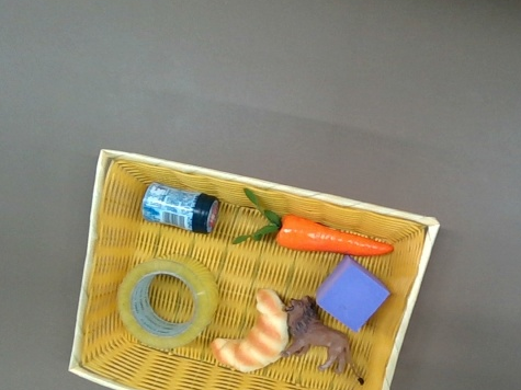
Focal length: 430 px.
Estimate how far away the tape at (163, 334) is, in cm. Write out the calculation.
Actual size: about 11.6 cm
Edge pixels: (119, 303), (217, 303)
Size in pixels = 217 - 119 = 98 px
Depth = focal length * actual size / size in pixels = 430 * 11.6 / 98 = 50.9 cm
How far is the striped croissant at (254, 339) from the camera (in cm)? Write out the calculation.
Actual size: about 10.4 cm
Edge pixels: (231, 366), (283, 307)
Size in pixels = sqrt((283 - 231)^2 + (366 - 307)^2) = 79 px
Depth = focal length * actual size / size in pixels = 430 * 10.4 / 79 = 56.6 cm
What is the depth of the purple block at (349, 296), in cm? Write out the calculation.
Actual size: about 6.6 cm
Edge pixels: (333, 316), (370, 272)
Size in pixels = sqrt((370 - 333)^2 + (316 - 272)^2) = 57 px
Depth = focal length * actual size / size in pixels = 430 * 6.6 / 57 = 49.8 cm
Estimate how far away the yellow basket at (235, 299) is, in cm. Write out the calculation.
Actual size: about 38.6 cm
Edge pixels: (84, 266), (403, 336)
Size in pixels = sqrt((403 - 84)^2 + (336 - 266)^2) = 327 px
Depth = focal length * actual size / size in pixels = 430 * 38.6 / 327 = 50.8 cm
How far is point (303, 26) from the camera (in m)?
0.511
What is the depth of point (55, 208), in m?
0.552
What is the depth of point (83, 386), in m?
0.584
